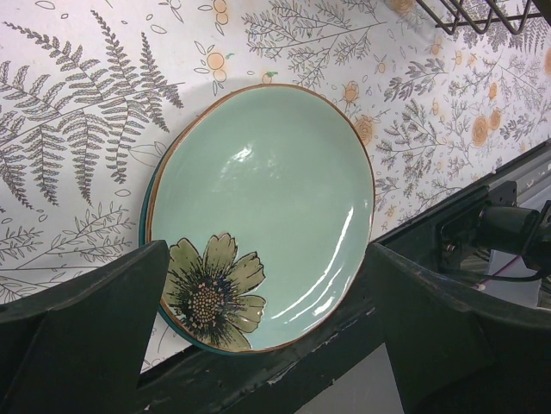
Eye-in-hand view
Input: Taking the point where the gripper's fingers meet when closed as the origin, give the x, y, z location of the flower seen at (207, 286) in inches along the camera axes, x right, y down, z forward.
Output: (-1.7, 1.4, 3.6)
